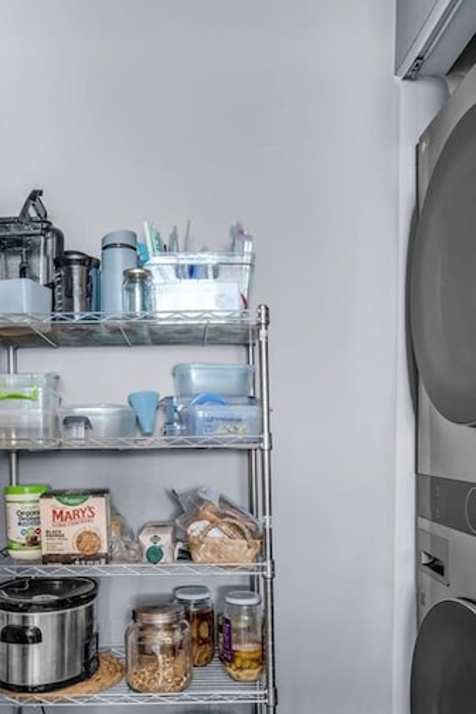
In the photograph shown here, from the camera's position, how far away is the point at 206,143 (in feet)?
6.61

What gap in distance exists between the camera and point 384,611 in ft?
6.42

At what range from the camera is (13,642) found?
1.58m

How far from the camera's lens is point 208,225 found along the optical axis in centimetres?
200

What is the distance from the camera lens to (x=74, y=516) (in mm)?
1626

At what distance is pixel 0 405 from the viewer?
5.50ft

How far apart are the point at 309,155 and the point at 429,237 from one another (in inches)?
18.9

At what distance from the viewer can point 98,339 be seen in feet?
6.16

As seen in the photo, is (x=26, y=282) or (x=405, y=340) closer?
(x=26, y=282)

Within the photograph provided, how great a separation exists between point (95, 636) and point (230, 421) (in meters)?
0.56

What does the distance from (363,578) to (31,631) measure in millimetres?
825

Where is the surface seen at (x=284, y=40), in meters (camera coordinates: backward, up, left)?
(-2.04, 0.78, -0.11)

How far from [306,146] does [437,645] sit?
120 cm

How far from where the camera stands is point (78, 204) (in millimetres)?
1986

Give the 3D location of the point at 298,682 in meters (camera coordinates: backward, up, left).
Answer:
(-1.94, -0.80, -0.15)

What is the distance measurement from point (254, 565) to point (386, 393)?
0.61 m

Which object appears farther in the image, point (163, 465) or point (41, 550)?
point (163, 465)

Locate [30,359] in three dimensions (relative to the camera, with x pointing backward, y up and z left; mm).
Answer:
(-1959, -6, 517)

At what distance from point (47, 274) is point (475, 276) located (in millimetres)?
903

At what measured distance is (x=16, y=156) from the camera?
199 cm

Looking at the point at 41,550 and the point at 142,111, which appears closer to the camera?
the point at 41,550
